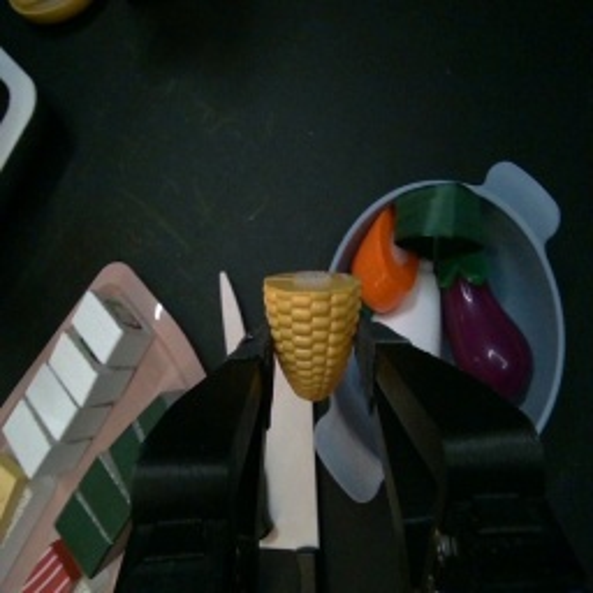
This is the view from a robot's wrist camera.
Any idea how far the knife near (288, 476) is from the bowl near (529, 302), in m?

0.151 meters

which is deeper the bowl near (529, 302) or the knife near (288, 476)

the knife

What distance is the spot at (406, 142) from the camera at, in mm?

231 millimeters

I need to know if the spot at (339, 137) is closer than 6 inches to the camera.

no

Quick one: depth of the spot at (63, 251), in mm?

281 millimeters

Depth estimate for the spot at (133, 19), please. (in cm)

28.6 centimeters

